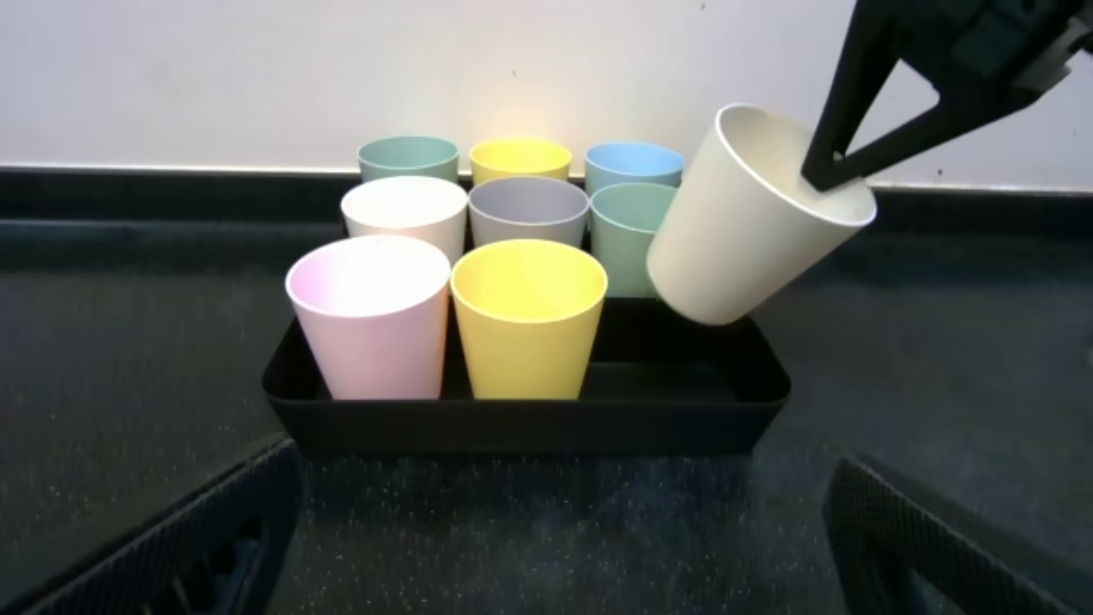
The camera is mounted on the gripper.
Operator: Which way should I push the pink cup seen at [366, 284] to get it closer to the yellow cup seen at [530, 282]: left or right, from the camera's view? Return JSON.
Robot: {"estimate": "right"}
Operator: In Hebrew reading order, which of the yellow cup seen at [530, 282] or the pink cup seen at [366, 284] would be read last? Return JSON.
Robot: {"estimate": "the pink cup"}
